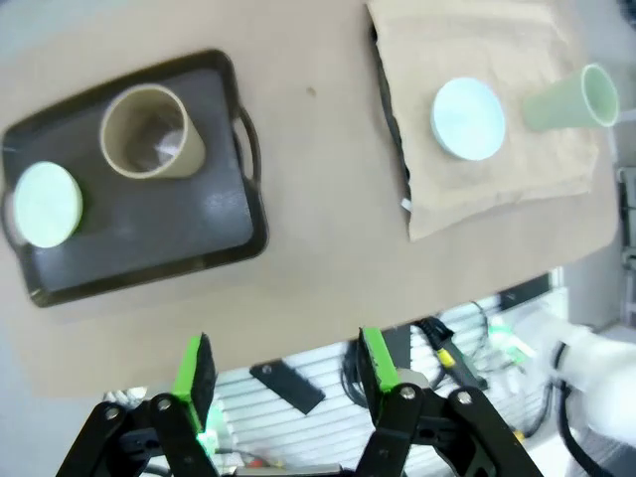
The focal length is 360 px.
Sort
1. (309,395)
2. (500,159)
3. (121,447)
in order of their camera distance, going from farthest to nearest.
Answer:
(309,395) > (500,159) > (121,447)

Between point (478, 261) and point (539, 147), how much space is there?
0.223 meters

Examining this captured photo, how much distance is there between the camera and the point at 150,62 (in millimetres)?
433

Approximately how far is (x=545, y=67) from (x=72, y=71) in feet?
2.573

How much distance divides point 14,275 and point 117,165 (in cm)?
35.5

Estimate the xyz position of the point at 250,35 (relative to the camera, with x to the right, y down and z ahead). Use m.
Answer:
(-0.084, -0.297, 0.445)

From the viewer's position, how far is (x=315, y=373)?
673 millimetres

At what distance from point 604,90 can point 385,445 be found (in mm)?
547

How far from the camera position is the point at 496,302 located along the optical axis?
0.700m

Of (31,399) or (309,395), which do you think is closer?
(309,395)

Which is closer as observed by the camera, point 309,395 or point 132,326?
point 132,326

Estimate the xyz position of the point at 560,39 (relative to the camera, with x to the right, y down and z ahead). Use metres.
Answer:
(0.465, -0.384, 0.473)

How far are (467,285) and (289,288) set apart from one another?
0.279 metres

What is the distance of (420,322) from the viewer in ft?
2.191

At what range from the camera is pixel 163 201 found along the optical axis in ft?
1.508

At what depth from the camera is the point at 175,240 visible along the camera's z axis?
468 millimetres

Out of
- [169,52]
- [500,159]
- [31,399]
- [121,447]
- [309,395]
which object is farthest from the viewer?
[31,399]

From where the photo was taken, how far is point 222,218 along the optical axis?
1.549ft

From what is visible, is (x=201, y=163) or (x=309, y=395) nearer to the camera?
(x=201, y=163)

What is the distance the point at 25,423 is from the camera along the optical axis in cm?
128.2

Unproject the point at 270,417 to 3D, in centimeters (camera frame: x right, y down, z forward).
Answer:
(-8.0, 34.7, 67.0)

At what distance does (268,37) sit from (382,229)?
31.8 cm

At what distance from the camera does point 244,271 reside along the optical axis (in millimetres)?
487
